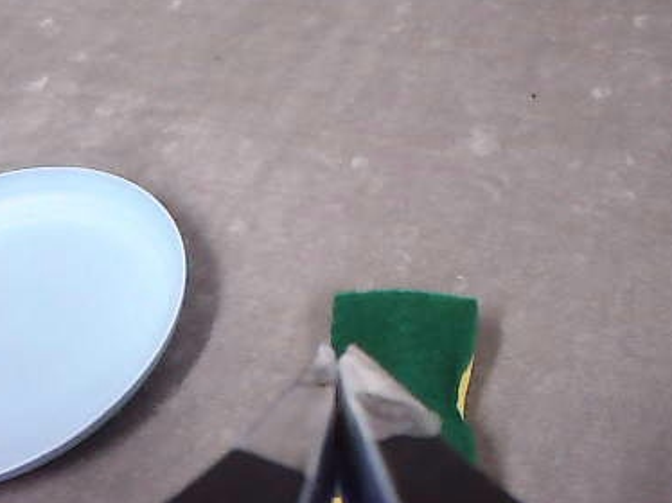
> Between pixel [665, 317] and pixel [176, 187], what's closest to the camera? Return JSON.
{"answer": "pixel [665, 317]"}
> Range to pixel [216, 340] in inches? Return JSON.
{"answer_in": 16.3}
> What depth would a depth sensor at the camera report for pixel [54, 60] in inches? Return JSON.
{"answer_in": 23.5}
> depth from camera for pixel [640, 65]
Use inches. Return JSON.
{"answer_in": 20.4}
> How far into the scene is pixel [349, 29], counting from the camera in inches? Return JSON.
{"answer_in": 22.9}
